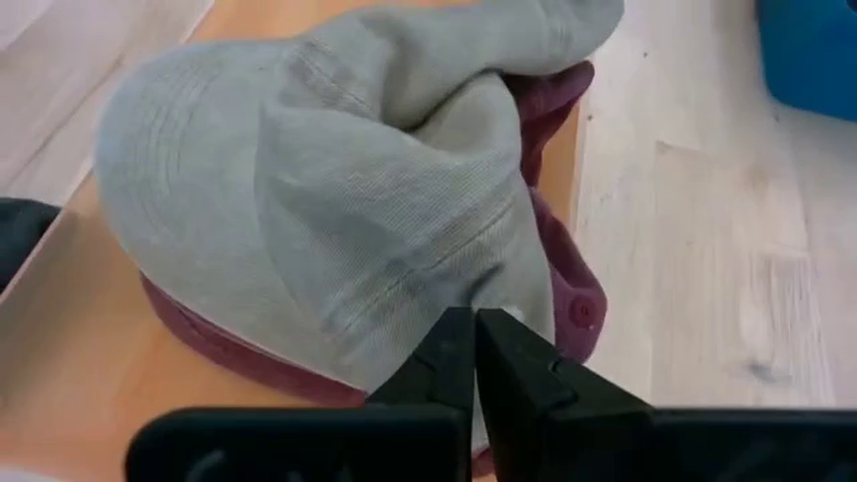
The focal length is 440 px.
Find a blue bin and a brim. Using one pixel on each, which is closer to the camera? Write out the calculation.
Blue bin: at (808, 27), depth ≈ 28.2 cm
Brim: at (180, 125), depth ≈ 16.1 cm
Comparison: 16.1 < 28.2
Closer to the camera: brim
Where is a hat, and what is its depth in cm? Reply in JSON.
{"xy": [316, 201], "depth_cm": 12.2}
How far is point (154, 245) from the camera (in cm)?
16.0
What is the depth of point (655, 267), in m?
0.24
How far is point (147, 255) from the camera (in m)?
0.16
